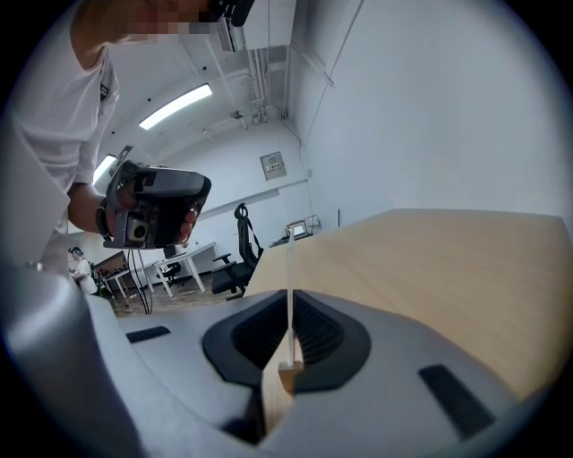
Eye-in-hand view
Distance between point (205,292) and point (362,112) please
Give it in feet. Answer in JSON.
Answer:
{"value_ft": 10.3}
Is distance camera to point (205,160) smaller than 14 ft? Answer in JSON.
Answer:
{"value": true}
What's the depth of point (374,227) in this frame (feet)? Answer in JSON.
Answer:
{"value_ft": 2.0}
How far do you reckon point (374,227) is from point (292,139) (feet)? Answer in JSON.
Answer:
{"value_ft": 8.8}
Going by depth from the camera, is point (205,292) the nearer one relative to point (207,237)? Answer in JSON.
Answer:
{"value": true}
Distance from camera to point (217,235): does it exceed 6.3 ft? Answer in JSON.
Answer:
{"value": true}
